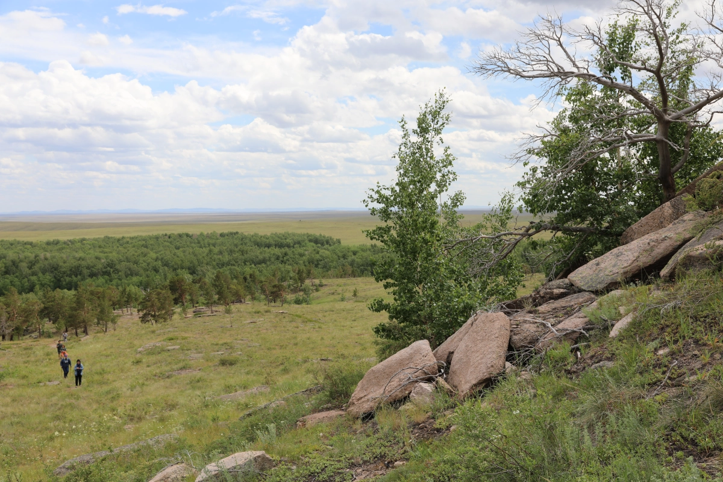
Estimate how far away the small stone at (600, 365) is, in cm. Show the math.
Edges: (590, 366), (614, 363)
Actual span ≈ 36.0 cm
Span in the image = √((614 − 590)² + (366 − 363)²) = 24 px
Focal length ≈ 430 px
Depth = focal length × actual span / span in the image = 430 × 36.0 / 24 = 645.0 cm
